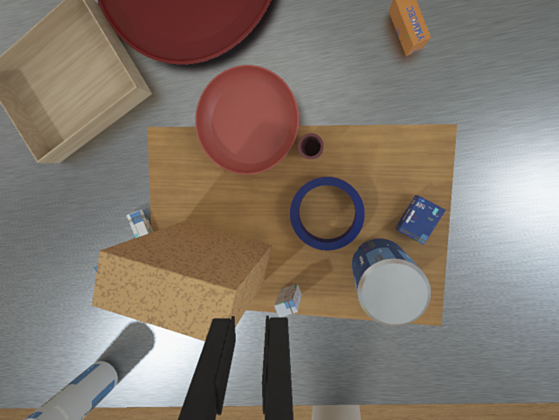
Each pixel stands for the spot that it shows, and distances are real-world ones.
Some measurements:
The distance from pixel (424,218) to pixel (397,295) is 4.8 inches.
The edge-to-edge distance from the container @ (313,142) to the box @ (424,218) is 5.2 inches.
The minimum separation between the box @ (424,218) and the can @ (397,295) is 0.7 inches.
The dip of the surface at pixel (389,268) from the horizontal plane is 2°.
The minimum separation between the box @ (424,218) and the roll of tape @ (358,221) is 1.7 inches.
